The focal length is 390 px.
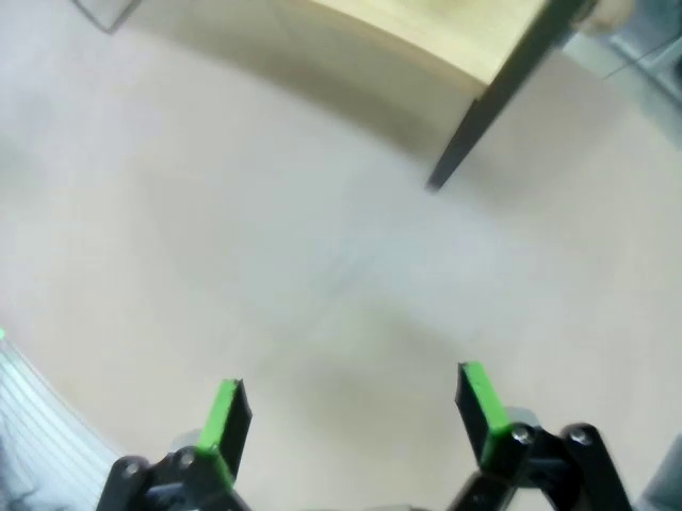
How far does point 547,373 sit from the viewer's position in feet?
0.952

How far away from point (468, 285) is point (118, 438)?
36.3 centimetres

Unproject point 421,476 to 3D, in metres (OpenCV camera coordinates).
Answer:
(0.069, 0.185, 0.293)

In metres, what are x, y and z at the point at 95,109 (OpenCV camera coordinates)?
(-0.261, -0.164, 0.322)

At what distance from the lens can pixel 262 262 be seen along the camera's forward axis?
308 mm

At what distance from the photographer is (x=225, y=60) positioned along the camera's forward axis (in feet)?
1.039

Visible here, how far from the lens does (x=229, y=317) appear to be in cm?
30.8

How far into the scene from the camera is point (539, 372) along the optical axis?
29.1cm

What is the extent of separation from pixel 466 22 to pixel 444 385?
261 mm

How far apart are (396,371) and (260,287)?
0.426ft

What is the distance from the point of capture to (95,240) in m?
0.317

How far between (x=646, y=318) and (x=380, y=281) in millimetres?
269

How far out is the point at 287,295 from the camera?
1.003ft

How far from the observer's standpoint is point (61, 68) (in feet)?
1.074

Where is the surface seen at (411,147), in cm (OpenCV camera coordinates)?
(5.9, -9.7, 30.5)

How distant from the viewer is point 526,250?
0.974 feet

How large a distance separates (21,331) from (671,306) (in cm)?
70.3

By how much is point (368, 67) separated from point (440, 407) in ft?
0.986
